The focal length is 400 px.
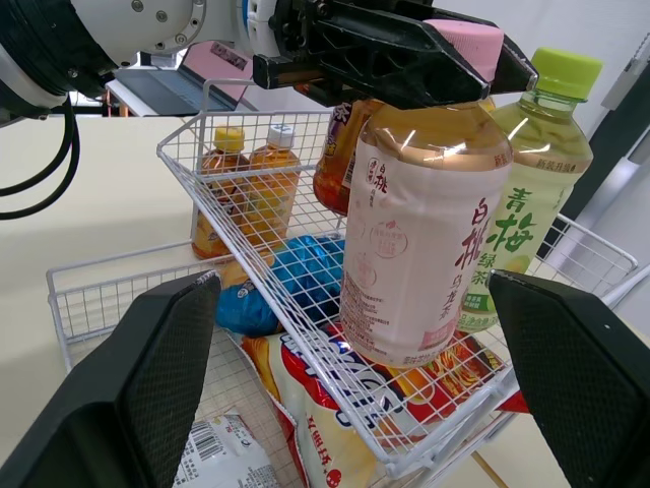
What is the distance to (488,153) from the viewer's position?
5.87 inches

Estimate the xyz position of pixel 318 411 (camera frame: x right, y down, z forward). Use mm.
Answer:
(-6, 108, 266)

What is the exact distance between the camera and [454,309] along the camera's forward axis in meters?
0.19

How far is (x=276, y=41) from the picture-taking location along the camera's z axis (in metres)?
0.18

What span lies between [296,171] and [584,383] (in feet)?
1.28

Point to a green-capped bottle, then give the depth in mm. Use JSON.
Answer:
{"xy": [523, 193], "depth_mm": 196}

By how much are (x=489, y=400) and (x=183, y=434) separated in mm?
133

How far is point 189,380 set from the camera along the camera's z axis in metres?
0.08

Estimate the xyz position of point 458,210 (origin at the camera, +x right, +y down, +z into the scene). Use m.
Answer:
(0.051, -0.015, 0.154)

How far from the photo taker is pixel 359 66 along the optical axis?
0.472 feet

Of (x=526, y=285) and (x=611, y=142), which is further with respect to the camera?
(x=611, y=142)

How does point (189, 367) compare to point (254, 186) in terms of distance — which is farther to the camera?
point (254, 186)

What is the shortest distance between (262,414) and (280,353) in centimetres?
5.5

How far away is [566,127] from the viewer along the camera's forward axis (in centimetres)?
19.3

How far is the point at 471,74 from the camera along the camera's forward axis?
117 millimetres

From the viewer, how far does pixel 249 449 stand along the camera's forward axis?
0.852 ft

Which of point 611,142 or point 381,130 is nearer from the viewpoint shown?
point 381,130

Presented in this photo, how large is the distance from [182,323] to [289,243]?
0.883 feet
